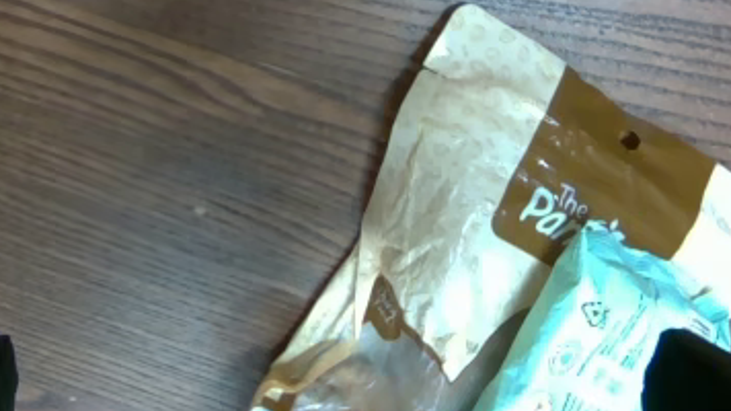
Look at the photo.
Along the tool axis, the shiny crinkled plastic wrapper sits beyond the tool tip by 12 centimetres.
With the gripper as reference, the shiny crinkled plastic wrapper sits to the right.
